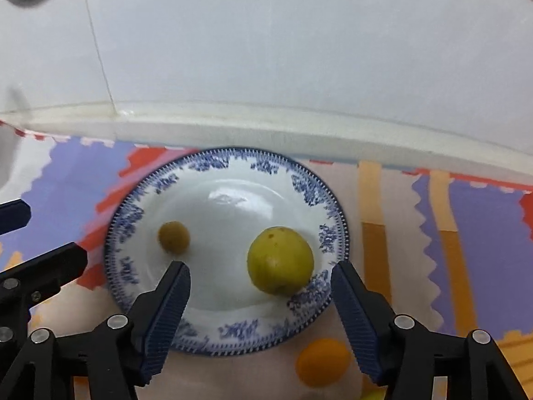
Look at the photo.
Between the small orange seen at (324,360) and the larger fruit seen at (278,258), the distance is 3.0 in.
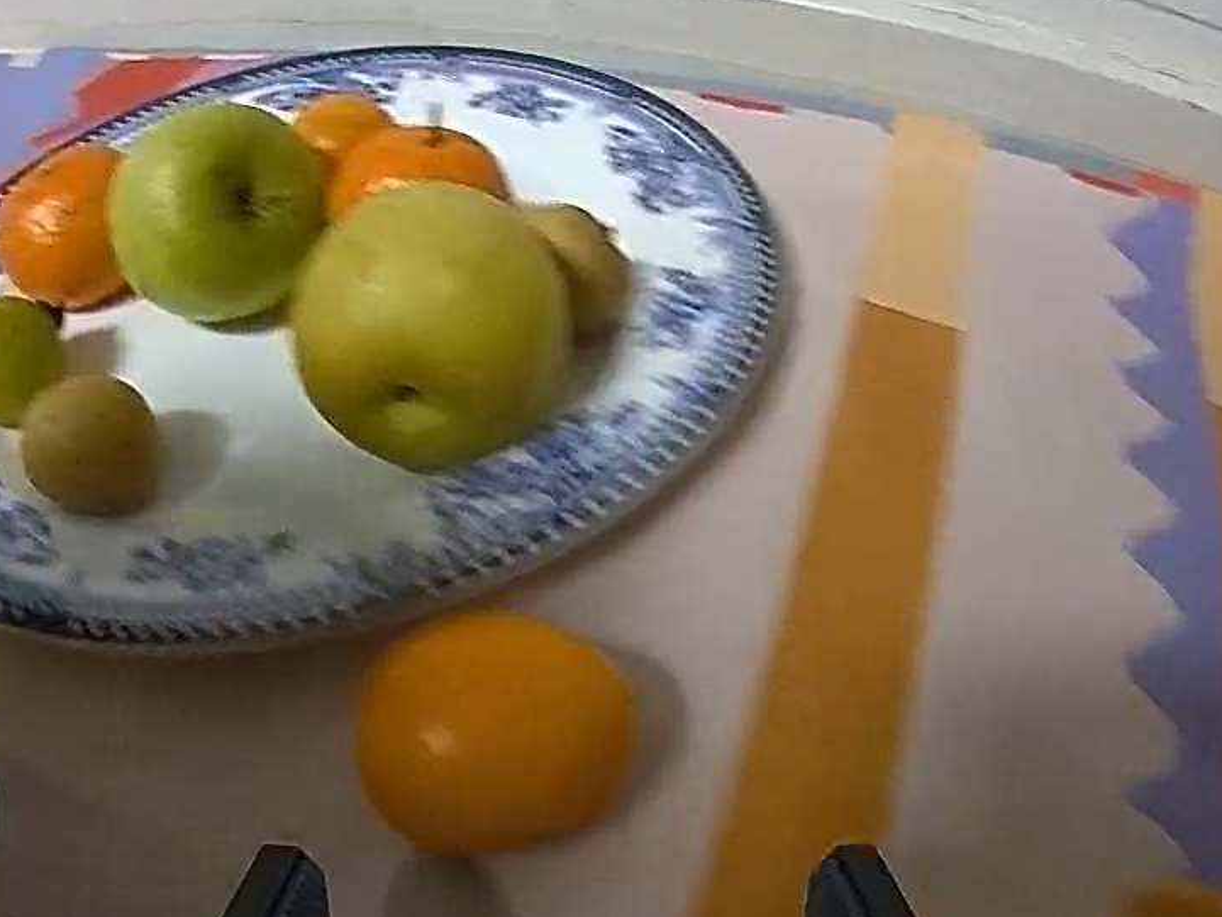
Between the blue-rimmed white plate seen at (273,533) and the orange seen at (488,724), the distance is 2.6 in.
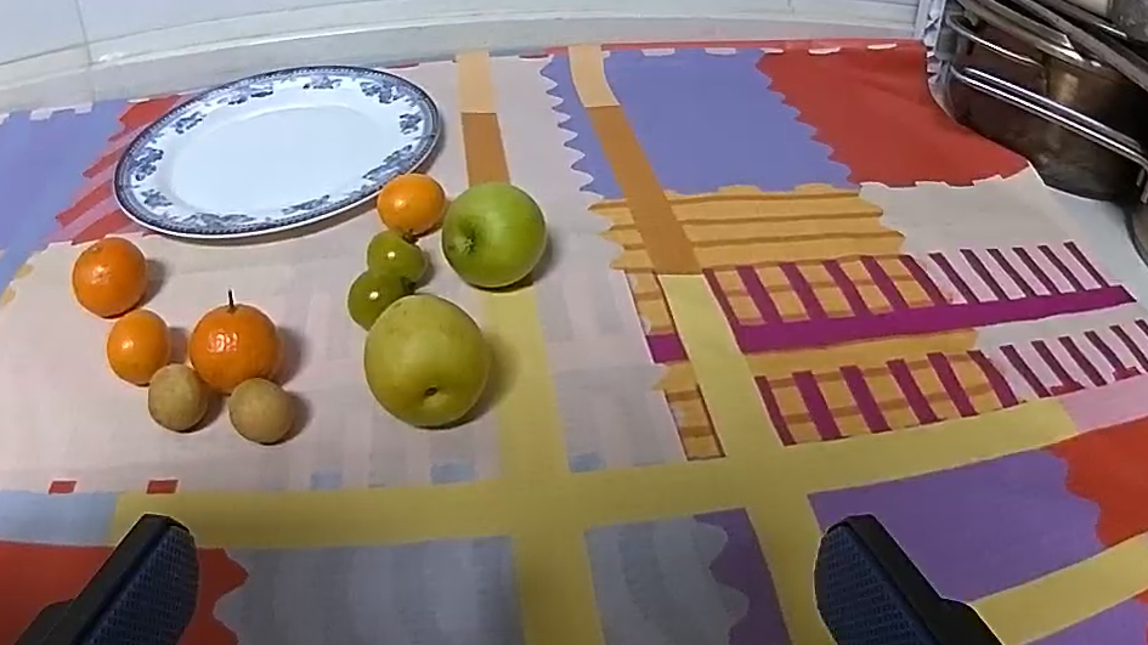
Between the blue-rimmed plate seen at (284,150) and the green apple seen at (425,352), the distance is 10.4 in.
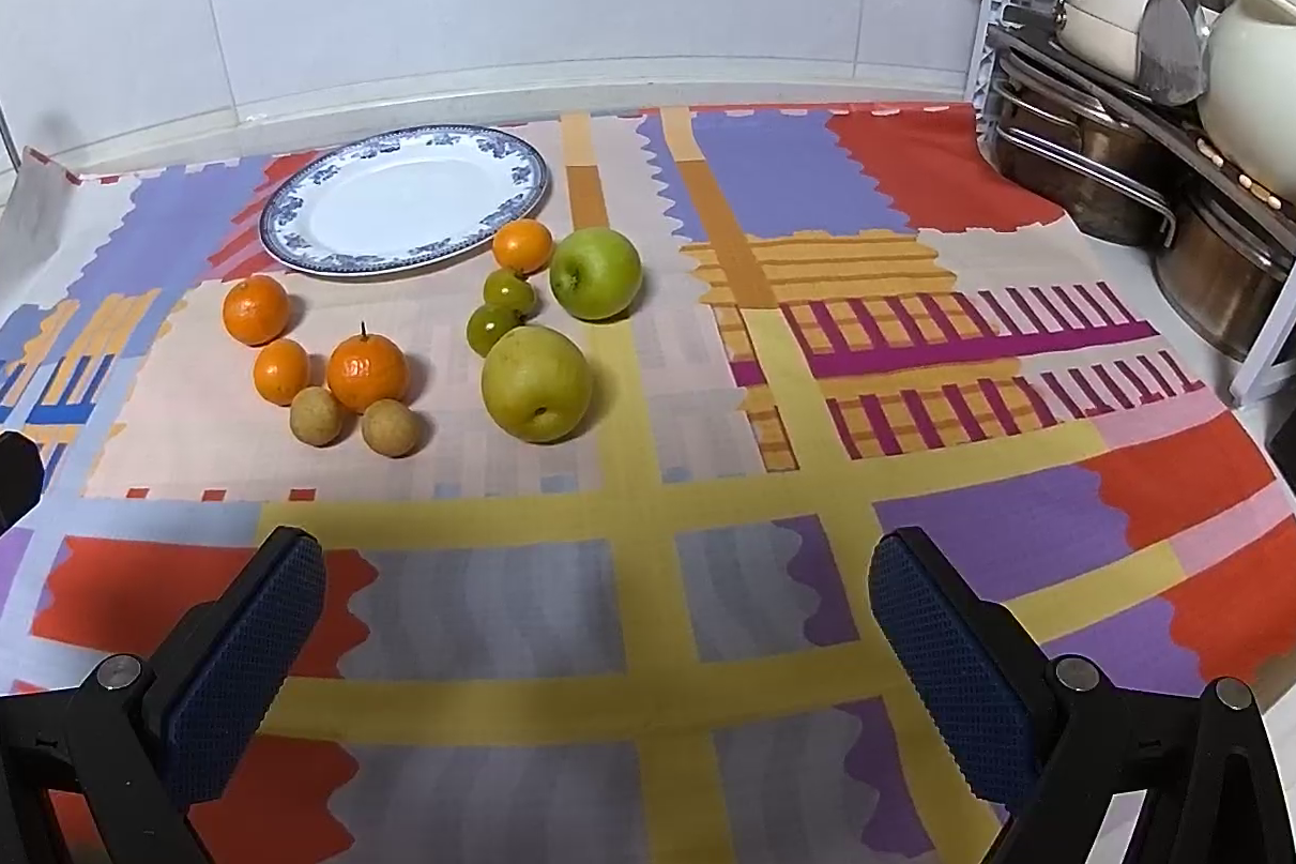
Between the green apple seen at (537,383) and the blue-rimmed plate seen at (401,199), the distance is 10.6 in.
